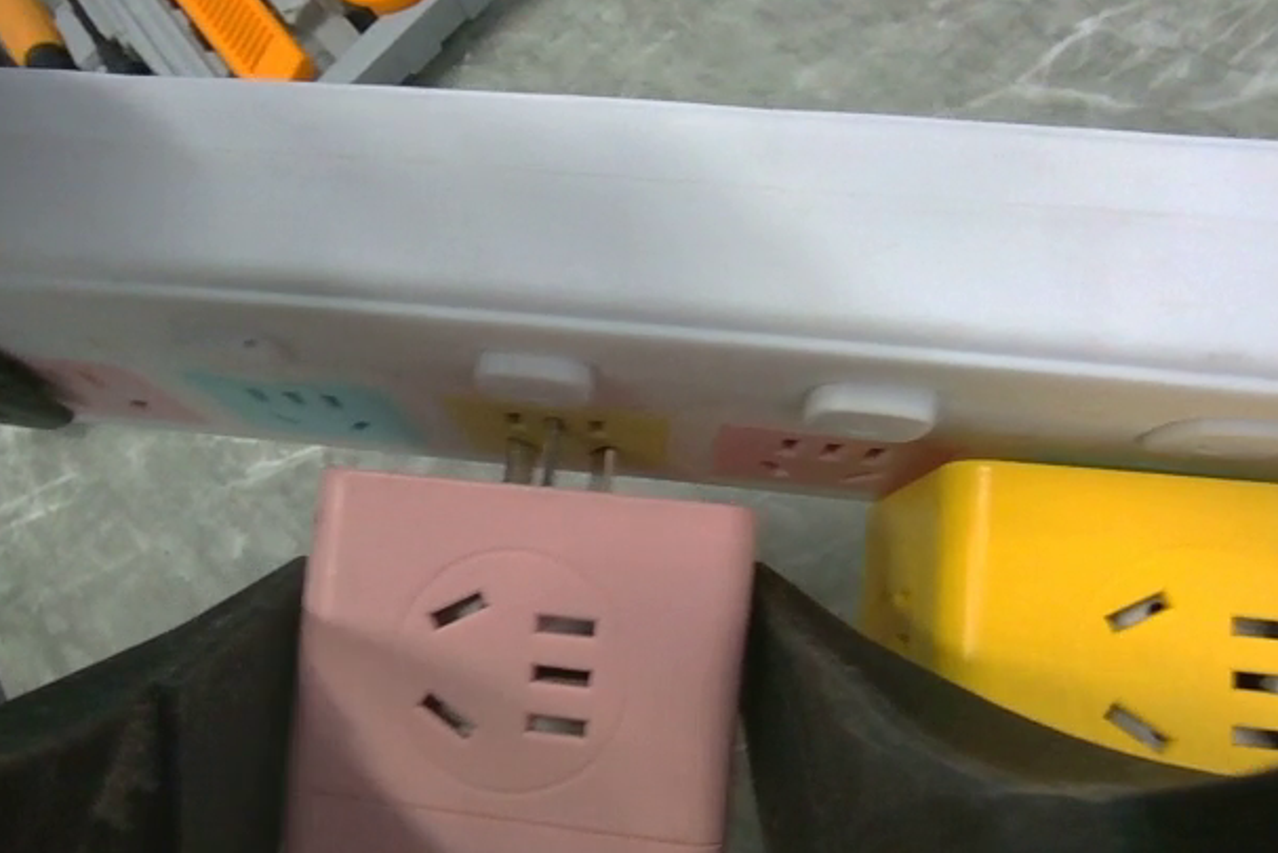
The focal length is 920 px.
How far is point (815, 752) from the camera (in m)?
0.098
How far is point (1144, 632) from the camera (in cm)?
10.5
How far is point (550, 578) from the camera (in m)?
0.114
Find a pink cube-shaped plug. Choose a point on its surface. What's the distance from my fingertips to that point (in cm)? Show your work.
Where the fingertips would meet: pixel (526, 580), depth ≈ 14.9 cm
Pink cube-shaped plug: pixel (514, 712), depth ≈ 11.3 cm
Forward = object depth − fingertip depth = 11.3 − 14.9 = -3.6 cm
Right of the fingertips ≈ 0.0 cm
Down from the fingertips ≈ 1.2 cm
Straight-line distance = √(forward² + right² + down²) = √((-3.6)² + 0.0² + 1.2²) = 3.8 cm
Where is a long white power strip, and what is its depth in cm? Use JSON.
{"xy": [706, 239], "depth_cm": 9.7}
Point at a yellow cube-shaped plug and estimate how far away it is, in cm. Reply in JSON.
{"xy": [1167, 620], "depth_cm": 10.5}
